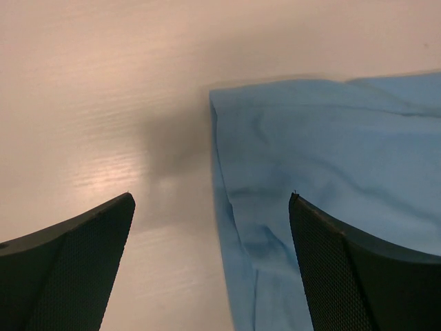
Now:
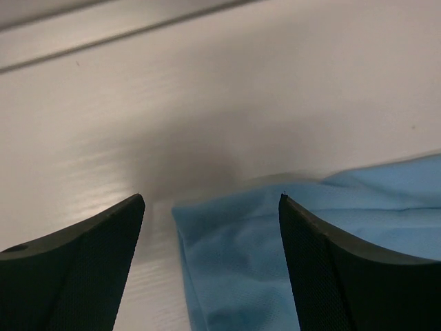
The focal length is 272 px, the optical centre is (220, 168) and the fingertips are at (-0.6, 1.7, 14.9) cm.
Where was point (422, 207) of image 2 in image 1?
[427, 115]
